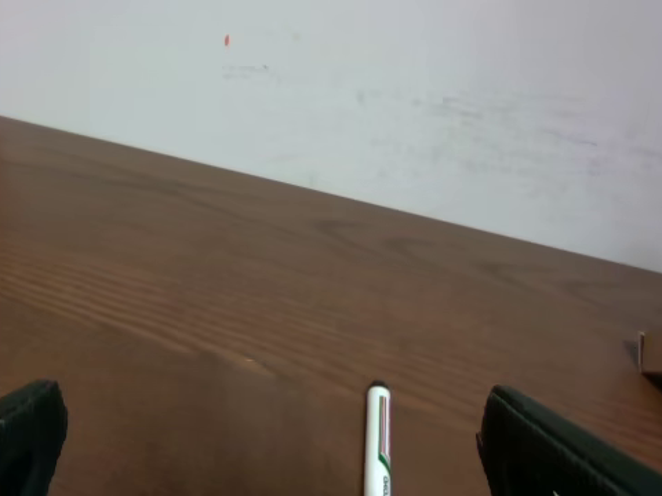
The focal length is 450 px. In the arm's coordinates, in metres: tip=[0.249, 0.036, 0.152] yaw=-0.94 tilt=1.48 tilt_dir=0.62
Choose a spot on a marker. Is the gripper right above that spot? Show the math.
Marker: pixel (378, 462)
Going straight down, the gripper lands: below the picture
Gap right in the picture ≈ 0.091 m
Gap up in the picture ≈ 0.094 m
Picture right, in the arm's axes = (cos(yaw), sin(yaw)) = (cos(-0.94), sin(-0.94)) = (0.590, -0.808)
Picture up, in the arm's axes = (-sin(yaw), cos(yaw)) = (0.808, 0.590)
Move = gap right × picture right + gap up × picture up = 0.091 × (0.590, -0.808) + 0.094 × (0.808, 0.590) = (0.130, -0.018) m
Target = tip + move = (0.249, 0.036) + (0.130, -0.018) = (0.379, 0.018) m
Distance to move = √(0.130² + (-0.018)²) = 0.131 m
Lined up (within 0.02 m)? 0.131 ≥ 0.02, so no
